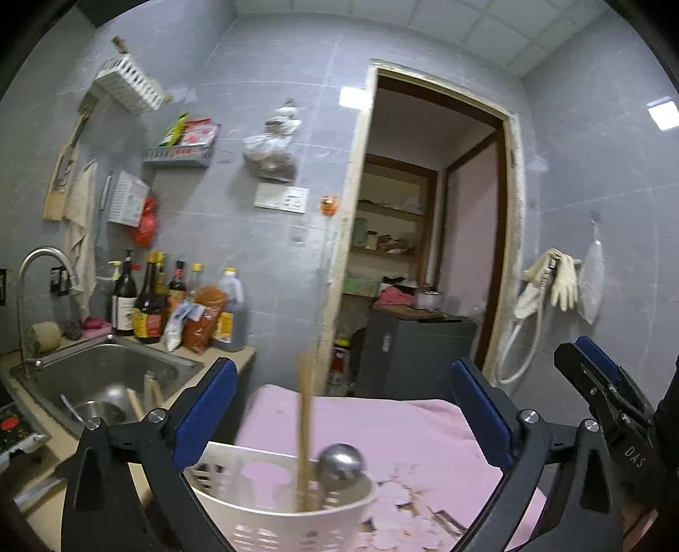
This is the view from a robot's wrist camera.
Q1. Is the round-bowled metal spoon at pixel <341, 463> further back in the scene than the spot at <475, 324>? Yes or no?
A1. no

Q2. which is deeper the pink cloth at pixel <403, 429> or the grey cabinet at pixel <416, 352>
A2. grey cabinet

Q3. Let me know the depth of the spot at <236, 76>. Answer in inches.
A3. 29.9

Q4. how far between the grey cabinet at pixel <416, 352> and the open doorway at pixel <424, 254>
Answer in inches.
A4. 43.2

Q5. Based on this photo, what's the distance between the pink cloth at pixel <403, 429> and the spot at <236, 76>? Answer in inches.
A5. 52.6

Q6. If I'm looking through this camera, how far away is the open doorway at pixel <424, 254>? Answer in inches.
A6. 83.3

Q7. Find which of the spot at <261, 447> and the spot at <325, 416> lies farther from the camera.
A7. spot at <325, 416>

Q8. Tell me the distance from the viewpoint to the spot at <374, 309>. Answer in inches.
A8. 64.4

